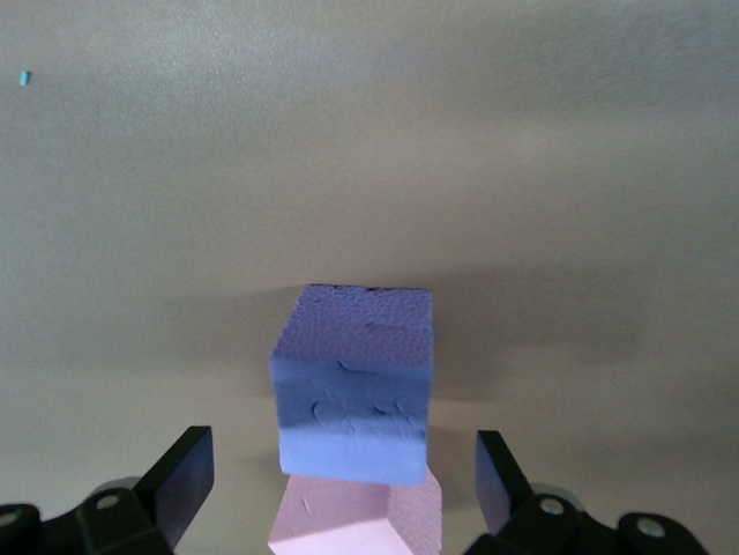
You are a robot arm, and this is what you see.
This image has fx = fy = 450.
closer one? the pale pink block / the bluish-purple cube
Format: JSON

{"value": "bluish-purple cube"}

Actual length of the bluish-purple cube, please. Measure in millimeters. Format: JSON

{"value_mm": 80}

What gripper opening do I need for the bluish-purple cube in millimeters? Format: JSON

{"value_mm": 56}

